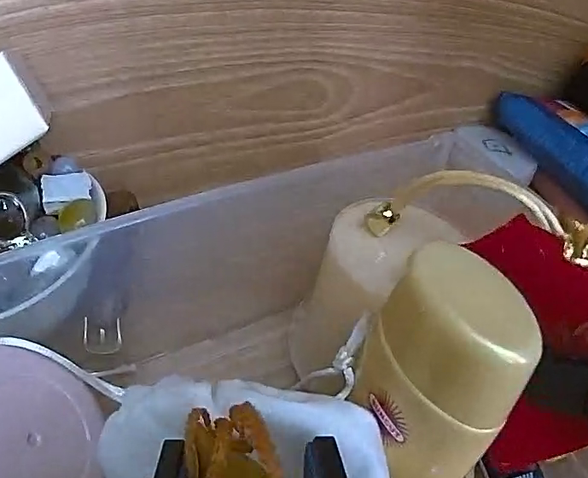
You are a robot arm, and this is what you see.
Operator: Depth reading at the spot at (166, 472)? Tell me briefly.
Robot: Seen from the camera, the spot at (166, 472) lies at a depth of 0.094 m.
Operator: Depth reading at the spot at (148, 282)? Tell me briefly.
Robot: Seen from the camera, the spot at (148, 282) lies at a depth of 0.185 m.
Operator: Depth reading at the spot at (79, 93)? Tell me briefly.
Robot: Seen from the camera, the spot at (79, 93) lies at a depth of 0.230 m.
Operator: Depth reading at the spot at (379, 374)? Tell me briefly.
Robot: Seen from the camera, the spot at (379, 374) lies at a depth of 0.126 m.
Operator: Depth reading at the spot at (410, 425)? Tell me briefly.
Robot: Seen from the camera, the spot at (410, 425) lies at a depth of 0.121 m.
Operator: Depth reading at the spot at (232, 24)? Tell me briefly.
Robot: Seen from the camera, the spot at (232, 24) lies at a depth of 0.248 m.
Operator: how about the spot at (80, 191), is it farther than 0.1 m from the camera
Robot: Yes
